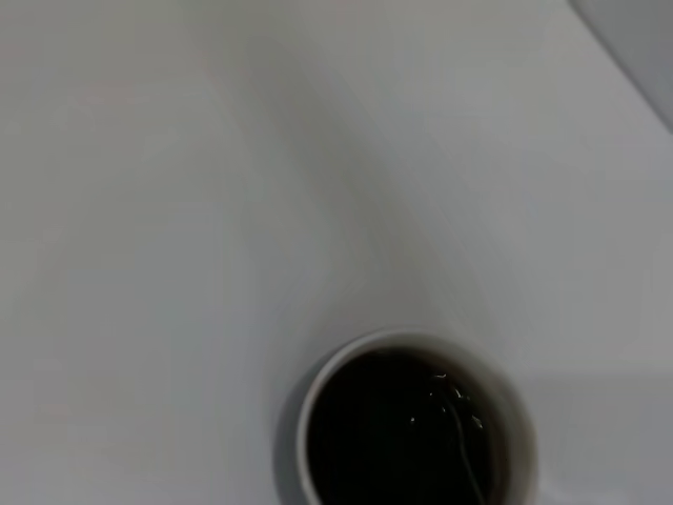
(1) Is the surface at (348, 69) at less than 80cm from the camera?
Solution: Yes
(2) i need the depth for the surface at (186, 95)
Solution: Roughly 33.3cm from the viewpoint.
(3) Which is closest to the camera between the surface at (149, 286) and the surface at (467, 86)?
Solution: The surface at (149, 286), by the look of it.
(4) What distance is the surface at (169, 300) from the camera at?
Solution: Depth: 29.5cm.
